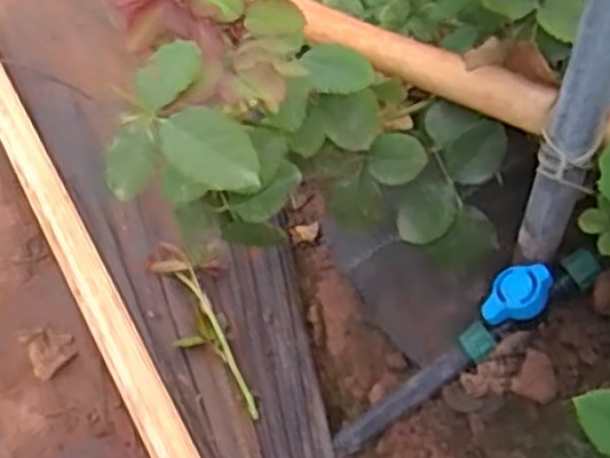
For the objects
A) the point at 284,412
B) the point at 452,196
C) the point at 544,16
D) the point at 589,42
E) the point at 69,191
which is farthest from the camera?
the point at 69,191

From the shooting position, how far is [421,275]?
1.824 feet

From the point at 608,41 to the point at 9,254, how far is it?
1.655ft

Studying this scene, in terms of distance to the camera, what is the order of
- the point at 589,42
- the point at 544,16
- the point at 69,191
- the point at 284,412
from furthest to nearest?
1. the point at 69,191
2. the point at 284,412
3. the point at 544,16
4. the point at 589,42

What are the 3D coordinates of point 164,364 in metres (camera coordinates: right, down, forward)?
(-0.103, 0.099, 0.597)

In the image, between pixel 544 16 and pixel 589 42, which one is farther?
pixel 544 16

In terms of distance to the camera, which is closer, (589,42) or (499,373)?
(589,42)

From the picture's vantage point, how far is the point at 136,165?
1.065ft

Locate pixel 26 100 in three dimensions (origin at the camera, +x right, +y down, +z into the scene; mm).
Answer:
(-246, -114, 727)

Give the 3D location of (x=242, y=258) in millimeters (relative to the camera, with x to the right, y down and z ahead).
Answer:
(-48, 22, 625)

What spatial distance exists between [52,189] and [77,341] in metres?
0.127

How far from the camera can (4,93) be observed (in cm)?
73.2

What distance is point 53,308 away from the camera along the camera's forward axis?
0.642 m

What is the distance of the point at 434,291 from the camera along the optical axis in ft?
1.799

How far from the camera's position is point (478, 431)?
20.55 inches

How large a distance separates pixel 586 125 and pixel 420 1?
0.203 metres

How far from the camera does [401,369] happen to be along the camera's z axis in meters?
0.554

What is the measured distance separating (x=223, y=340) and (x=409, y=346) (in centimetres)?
13.8

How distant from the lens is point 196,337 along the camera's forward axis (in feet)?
1.958

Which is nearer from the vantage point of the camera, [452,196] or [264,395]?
[452,196]

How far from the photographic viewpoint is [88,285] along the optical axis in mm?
620

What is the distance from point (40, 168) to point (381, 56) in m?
0.336

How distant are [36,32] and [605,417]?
62.9 centimetres
